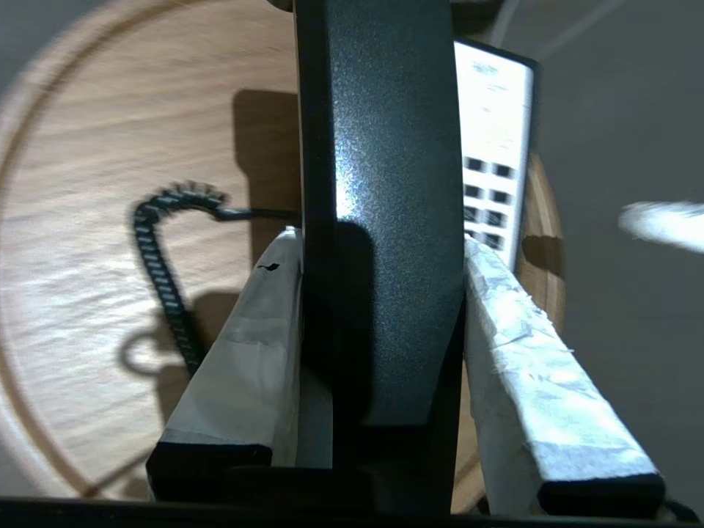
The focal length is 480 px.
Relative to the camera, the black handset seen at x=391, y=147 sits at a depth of 119 millimeters.
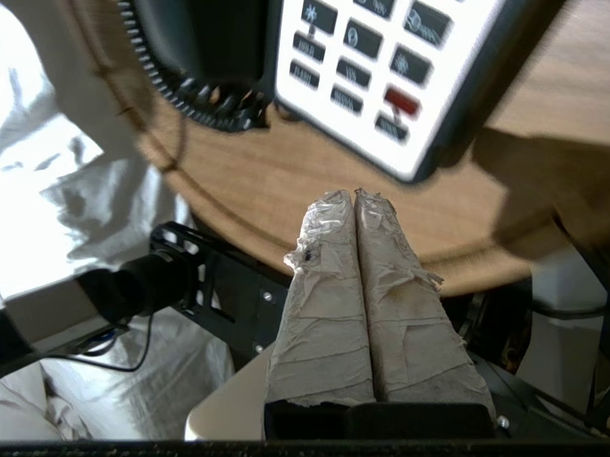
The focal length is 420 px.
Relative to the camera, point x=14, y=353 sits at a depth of 422 millimeters.
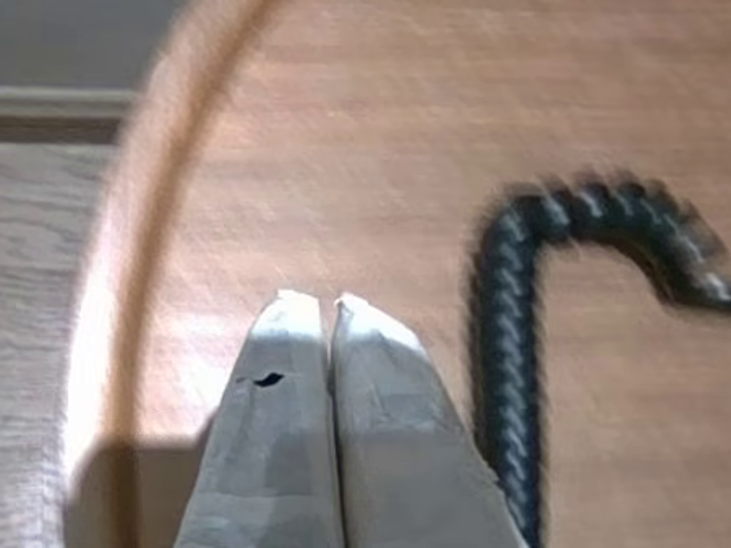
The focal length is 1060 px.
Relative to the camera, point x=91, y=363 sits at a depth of 234 millimeters.
